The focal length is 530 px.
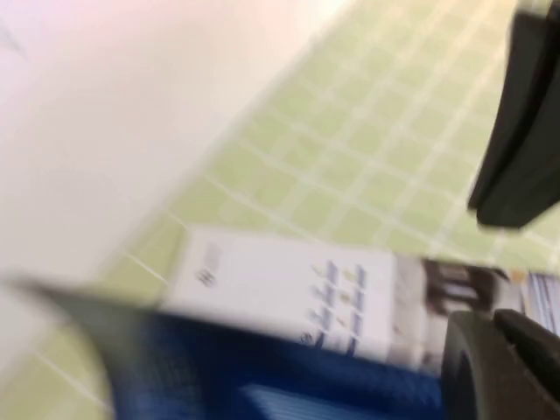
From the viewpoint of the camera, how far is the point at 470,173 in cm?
53.8

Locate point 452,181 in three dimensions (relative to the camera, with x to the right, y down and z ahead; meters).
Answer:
(0.176, -0.036, 0.534)

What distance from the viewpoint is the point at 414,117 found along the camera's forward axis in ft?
1.968

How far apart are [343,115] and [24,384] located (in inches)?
16.50

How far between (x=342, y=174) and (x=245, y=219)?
11.4 cm

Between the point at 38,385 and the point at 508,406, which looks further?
the point at 38,385

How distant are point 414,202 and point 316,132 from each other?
0.143 m

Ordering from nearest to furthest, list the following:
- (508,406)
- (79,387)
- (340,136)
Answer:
1. (508,406)
2. (79,387)
3. (340,136)

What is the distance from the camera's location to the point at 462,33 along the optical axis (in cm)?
69.5

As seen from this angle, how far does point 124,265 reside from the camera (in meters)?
0.502

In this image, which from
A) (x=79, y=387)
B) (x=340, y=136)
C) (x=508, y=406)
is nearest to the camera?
(x=508, y=406)

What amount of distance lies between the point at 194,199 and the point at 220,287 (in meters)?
0.112

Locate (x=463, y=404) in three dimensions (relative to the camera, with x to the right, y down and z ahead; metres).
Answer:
(0.034, 0.035, 0.098)

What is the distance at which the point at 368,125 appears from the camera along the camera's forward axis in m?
0.598

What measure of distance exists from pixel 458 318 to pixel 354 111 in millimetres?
530

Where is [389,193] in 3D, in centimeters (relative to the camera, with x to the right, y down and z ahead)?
(11.3, -2.4, 53.1)

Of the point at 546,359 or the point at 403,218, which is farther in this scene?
the point at 403,218

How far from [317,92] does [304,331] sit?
0.319 metres

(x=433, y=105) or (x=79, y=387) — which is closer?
(x=79, y=387)

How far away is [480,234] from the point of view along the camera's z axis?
488mm

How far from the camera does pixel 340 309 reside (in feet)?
1.486

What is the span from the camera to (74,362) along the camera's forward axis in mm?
447

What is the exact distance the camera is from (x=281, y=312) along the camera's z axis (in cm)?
45.6
